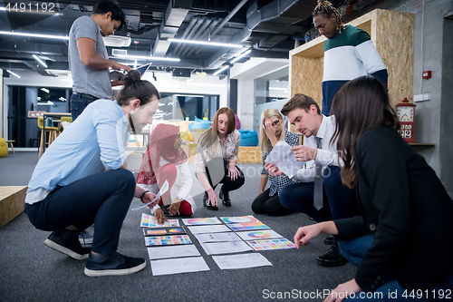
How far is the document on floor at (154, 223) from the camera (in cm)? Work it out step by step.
Edges: (141, 220), (179, 225)
Real size: about 26.7 cm
Apparent size = sqrt((179 - 141)^2 + (225 - 220)^2) = 38 px
Focal length: about 310 px
Depth = focal length * real size / apparent size = 310 * 26.7 / 38 = 217.8 cm
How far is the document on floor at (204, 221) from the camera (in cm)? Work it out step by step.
Edges: (183, 222), (219, 220)
Real size: about 25.9 cm
Apparent size = sqrt((219 - 183)^2 + (222 - 220)^2) = 36 px
Depth = focal length * real size / apparent size = 310 * 25.9 / 36 = 223.0 cm
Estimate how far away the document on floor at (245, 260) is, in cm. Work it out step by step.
Edges: (216, 263), (267, 259)
Real size: about 24.3 cm
Apparent size = sqrt((267 - 216)^2 + (263 - 259)^2) = 51 px
Depth = focal length * real size / apparent size = 310 * 24.3 / 51 = 147.7 cm
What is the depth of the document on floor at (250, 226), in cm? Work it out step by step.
Edges: (229, 227), (267, 225)
Real size: about 25.1 cm
Apparent size = sqrt((267 - 229)^2 + (227 - 225)^2) = 38 px
Depth = focal length * real size / apparent size = 310 * 25.1 / 38 = 204.8 cm
